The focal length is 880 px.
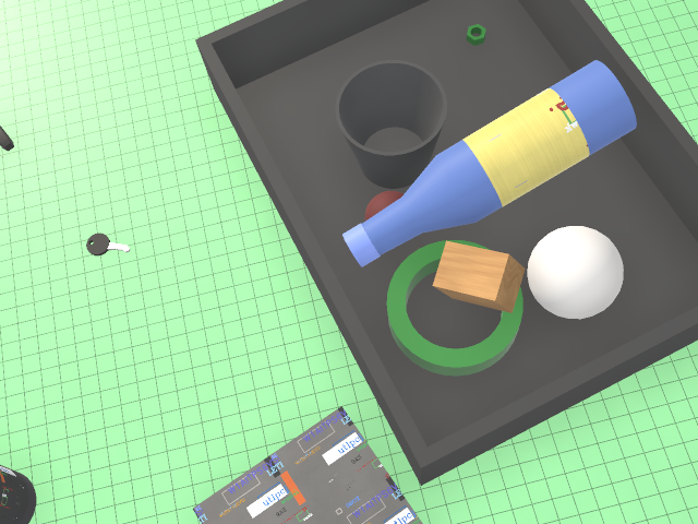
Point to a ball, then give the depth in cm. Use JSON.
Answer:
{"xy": [575, 272], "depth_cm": 63.5}

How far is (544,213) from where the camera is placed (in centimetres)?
73.0

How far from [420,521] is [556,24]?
436mm

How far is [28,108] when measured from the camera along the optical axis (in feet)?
2.67

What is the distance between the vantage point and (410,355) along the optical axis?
0.68 m

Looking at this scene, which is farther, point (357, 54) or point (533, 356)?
point (357, 54)

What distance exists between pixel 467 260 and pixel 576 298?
8.4cm

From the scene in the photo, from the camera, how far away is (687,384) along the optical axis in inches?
26.30

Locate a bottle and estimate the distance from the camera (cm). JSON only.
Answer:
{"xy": [503, 161], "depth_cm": 64.2}

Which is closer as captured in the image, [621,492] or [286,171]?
[621,492]

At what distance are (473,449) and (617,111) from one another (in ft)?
0.87

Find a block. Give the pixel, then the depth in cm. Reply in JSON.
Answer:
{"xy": [479, 276], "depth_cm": 63.9}

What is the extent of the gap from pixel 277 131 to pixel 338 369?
22.6 cm

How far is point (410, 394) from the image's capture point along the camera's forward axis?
67.9cm

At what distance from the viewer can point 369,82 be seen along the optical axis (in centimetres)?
71.7

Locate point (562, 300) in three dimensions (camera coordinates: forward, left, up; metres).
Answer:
(0.645, -0.157, -0.028)

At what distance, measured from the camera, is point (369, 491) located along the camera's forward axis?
636mm

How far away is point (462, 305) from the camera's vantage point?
0.70 meters

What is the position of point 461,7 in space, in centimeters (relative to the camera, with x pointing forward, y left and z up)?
(81.8, -10.5, 23.8)

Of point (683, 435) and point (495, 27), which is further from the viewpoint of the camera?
point (495, 27)
